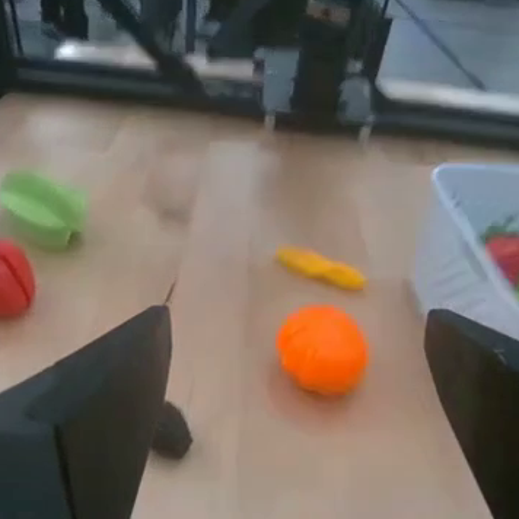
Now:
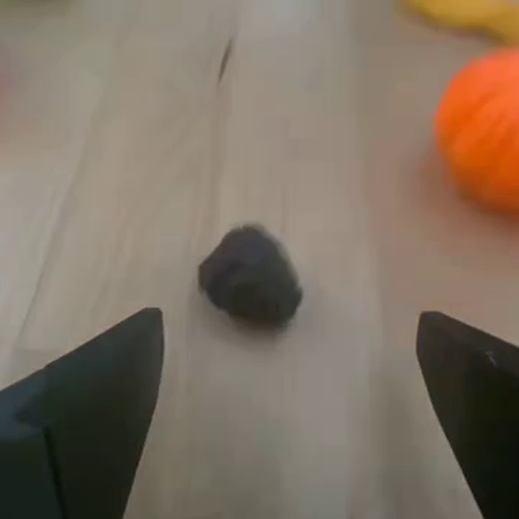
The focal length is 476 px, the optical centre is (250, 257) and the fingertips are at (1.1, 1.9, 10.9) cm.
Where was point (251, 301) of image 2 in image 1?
[164, 443]
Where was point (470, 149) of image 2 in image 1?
[288, 360]
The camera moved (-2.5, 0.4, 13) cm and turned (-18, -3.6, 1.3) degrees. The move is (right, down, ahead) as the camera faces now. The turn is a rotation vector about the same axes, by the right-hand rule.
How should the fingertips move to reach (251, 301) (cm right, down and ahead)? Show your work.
In image 1: (164, 443)
Lens distortion: small
Without the rotation = (164, 443) rotated by (18, 3.6, -1.3) degrees = (202, 285)
Parallax in x = 202 - 251 = -49 px
Pixels from centre = 202 - 250 = -48 px
Depth = (focal length × move right - pixels from centre × move ahead) / parallax = (476 × (-2.5) - (-48) × 13) / (-49) = (-1190 - (-624)) / (-49) = -566 / (-49) = 11.6 cm
Right of the camera = (x - centre x) × depth / focal length = (251 - 250) × 11.6 / 476 = 0.0 cm
Down from the camera = (y - centre y) × depth / focal length = (301 - 257) × 11.6 / 476 = 1.1 cm
Offset = (right, down, depth) - fingertips = (0.0, 1.1, 11.6) - (1.1, 1.9, 10.9) = (-1.1, -0.8, 0.7) cm
Between the fingers? maybe
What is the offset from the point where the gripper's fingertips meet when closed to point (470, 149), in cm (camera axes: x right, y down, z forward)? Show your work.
In image 1: (288, 360)
Lens distortion: small
Without the rotation = (288, 360) rotated by (18, 3.6, -1.3) degrees = (318, 208)
Parallax in x = 318 - 470 = -152 px
Pixels from centre = 318 - 250 = 68 px
Depth = (focal length × move right - pixels from centre × move ahead) / parallax = (476 × (-2.5) - 68 × 13) / (-152) = (-1190 - 884) / (-152) = -2074 / (-152) = 13.6 cm
Right of the camera = (x - centre x) × depth / focal length = (470 - 250) × 13.6 / 476 = 6.3 cm
Down from the camera = (y - centre y) × depth / focal length = (149 - 257) × 13.6 / 476 = -3.1 cm
Offset = (right, down, depth) - fingertips = (6.3, -3.1, 13.6) - (1.1, 1.9, 10.9) = (5.2, -5.0, 2.7) cm
Between the fingers? no
